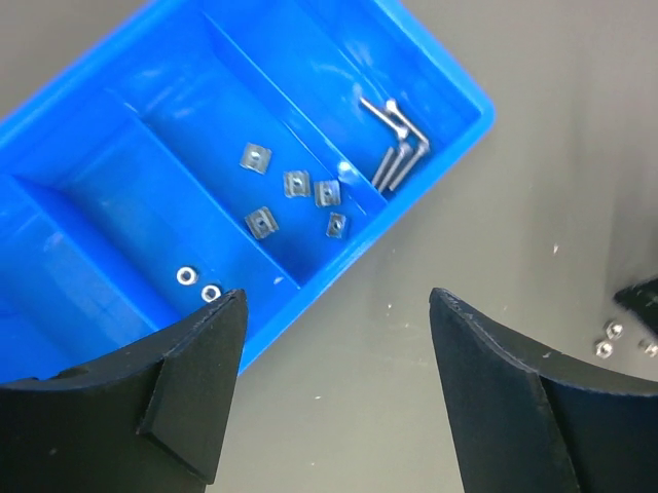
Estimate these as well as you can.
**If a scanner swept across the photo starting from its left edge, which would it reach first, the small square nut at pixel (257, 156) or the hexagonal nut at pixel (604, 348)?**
the small square nut

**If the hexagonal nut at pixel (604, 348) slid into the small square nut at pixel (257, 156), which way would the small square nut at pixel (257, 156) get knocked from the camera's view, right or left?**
left

